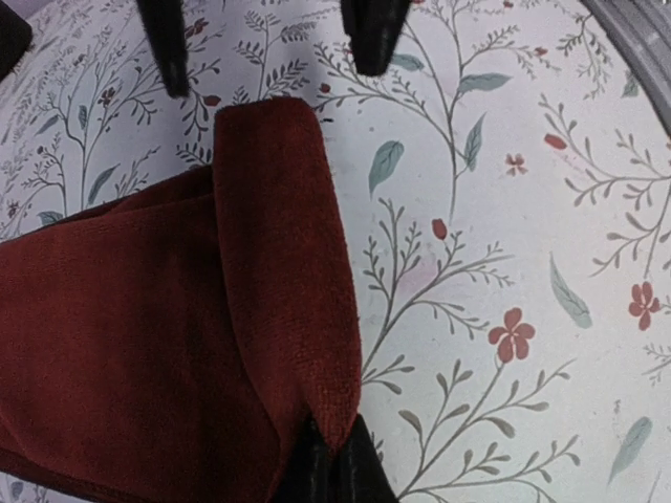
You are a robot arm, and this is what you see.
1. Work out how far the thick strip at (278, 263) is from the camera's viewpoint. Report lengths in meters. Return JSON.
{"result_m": 0.100}
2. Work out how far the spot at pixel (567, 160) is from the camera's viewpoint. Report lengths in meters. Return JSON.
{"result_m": 0.129}
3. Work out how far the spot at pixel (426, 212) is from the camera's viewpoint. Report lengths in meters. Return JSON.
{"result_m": 0.133}
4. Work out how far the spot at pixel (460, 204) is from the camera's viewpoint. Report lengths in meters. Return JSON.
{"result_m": 0.131}
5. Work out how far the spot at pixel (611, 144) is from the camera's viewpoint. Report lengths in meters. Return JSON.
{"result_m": 0.127}
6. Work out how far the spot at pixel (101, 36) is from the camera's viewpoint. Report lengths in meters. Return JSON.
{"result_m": 0.226}
